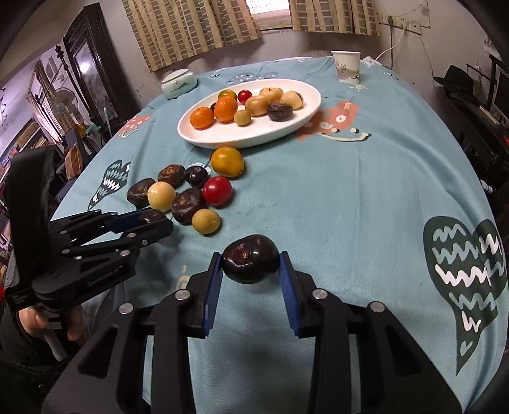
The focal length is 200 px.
Operator: Towing the small tan round fruit located at (205,222) and the orange located at (202,117) away from the lens together, is the orange located at (202,117) the trailing one?
Robot: No
Operator: Which of the small tan round fruit located at (205,222) or the orange located at (202,117) could a straight wire from the camera reach using the shorter length?
Robot: The small tan round fruit
